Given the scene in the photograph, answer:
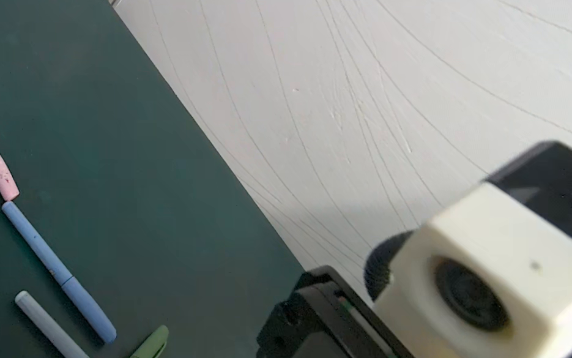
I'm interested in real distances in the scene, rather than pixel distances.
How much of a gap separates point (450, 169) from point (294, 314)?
0.556m

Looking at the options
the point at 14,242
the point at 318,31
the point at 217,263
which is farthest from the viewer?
the point at 318,31

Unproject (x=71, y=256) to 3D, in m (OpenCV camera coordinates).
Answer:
(-0.188, 0.064, 0.330)

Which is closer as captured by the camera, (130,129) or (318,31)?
(130,129)

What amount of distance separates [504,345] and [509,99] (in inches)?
23.90

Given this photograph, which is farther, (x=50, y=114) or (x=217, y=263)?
(x=217, y=263)

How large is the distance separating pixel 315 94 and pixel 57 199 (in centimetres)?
46.2

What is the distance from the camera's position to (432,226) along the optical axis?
0.339ft

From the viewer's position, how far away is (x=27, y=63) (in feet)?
1.408

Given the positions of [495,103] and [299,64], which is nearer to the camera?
[495,103]

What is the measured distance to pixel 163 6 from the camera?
0.760m

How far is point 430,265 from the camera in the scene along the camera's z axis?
4.35 inches

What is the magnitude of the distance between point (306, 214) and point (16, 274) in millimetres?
515

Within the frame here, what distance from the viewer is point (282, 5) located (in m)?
0.703

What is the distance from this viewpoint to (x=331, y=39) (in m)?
0.690

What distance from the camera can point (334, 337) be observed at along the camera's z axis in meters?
0.153

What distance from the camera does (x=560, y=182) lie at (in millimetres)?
110

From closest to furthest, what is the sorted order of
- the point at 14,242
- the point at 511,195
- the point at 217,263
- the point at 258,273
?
the point at 511,195, the point at 14,242, the point at 217,263, the point at 258,273

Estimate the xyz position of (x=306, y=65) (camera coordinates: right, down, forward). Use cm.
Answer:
(2.7, -17.4, 70.4)

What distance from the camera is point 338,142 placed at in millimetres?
708

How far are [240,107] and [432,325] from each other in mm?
656

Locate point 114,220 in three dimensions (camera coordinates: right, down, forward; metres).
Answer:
(-0.179, 0.040, 0.400)

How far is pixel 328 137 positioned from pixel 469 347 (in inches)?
23.97
